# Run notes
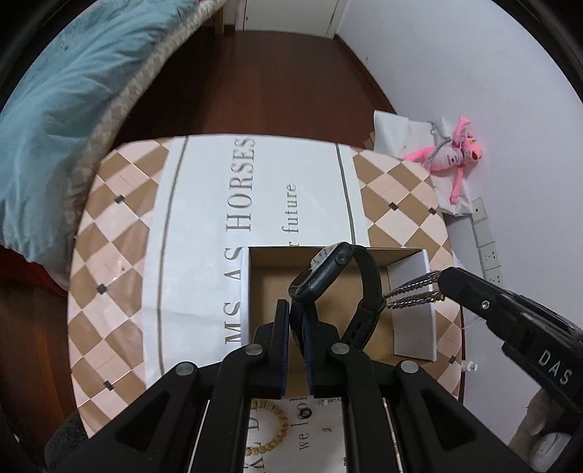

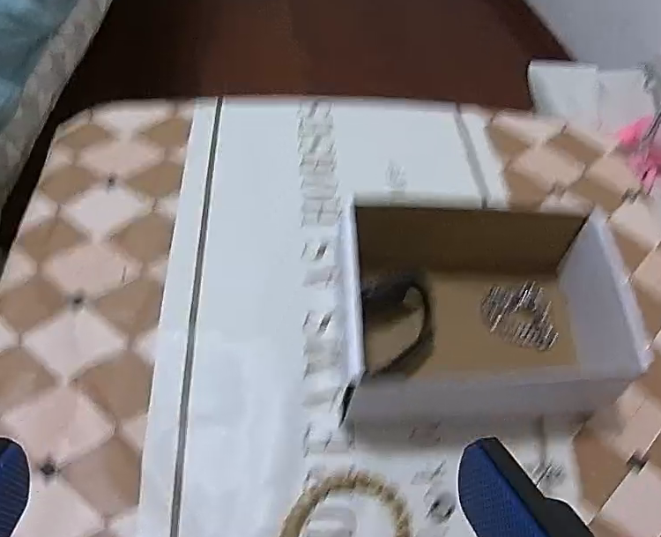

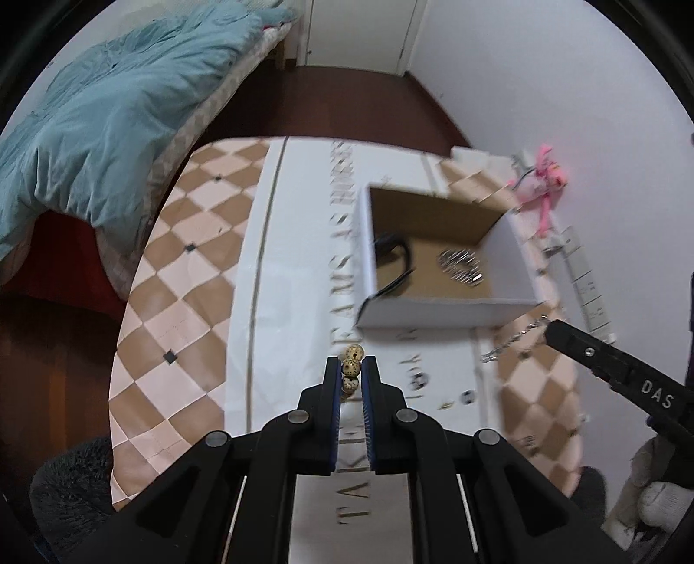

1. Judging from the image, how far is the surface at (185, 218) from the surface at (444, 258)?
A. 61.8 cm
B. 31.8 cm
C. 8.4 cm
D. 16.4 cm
B. 31.8 cm
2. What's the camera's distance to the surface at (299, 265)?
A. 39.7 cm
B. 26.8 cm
B. 26.8 cm
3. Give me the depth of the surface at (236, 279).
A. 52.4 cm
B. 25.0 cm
B. 25.0 cm
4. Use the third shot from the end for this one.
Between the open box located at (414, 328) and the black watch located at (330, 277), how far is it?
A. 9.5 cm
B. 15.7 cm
B. 15.7 cm
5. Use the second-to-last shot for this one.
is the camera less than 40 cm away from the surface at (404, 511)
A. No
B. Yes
B. Yes
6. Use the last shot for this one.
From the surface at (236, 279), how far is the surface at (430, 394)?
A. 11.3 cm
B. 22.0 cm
B. 22.0 cm
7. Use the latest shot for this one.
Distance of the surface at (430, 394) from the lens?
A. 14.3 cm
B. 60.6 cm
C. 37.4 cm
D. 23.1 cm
D. 23.1 cm
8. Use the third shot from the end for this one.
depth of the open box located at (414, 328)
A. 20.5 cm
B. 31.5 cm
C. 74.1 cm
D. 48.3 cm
A. 20.5 cm
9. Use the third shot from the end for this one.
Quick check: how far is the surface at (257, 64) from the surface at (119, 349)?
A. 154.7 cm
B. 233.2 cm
A. 154.7 cm
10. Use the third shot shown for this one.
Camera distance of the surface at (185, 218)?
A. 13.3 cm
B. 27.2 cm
B. 27.2 cm
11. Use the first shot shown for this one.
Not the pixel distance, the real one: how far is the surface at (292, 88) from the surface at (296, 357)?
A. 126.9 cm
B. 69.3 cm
A. 126.9 cm
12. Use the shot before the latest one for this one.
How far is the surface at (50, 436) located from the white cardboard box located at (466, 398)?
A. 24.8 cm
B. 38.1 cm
A. 24.8 cm
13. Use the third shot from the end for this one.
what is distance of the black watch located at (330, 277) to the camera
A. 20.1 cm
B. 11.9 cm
B. 11.9 cm
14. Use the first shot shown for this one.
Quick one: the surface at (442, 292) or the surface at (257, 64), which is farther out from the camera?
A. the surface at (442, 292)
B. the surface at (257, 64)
B. the surface at (257, 64)
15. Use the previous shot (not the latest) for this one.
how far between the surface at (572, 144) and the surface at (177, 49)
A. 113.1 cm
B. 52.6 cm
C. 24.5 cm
A. 113.1 cm
